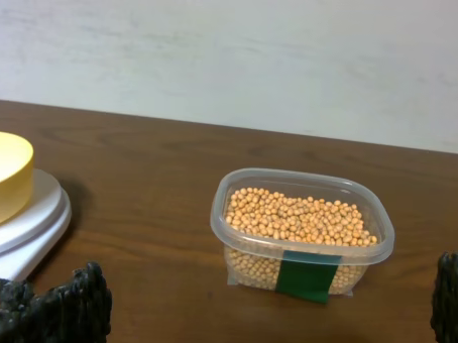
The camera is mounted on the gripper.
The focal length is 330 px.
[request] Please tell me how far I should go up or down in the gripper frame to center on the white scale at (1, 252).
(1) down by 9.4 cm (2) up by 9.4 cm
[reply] (1) down by 9.4 cm
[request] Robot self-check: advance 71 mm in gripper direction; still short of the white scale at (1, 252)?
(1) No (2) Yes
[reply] (2) Yes
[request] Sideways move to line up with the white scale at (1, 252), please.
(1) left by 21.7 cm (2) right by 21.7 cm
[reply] (1) left by 21.7 cm
